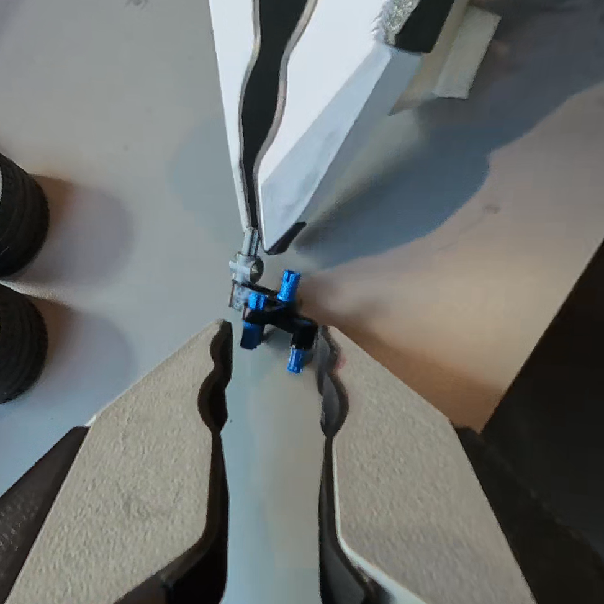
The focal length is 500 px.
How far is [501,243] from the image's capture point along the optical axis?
0.154 metres

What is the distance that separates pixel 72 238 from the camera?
18.4cm

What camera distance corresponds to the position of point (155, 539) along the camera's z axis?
67 millimetres

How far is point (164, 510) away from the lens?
0.072 m

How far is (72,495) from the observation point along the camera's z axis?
0.074 m

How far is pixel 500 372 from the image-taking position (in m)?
0.143

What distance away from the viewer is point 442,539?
0.070m

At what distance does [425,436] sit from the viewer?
9.1 cm

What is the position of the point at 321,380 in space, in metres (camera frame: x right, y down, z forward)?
(0.005, 0.022, 0.130)

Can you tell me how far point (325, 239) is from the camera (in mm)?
165
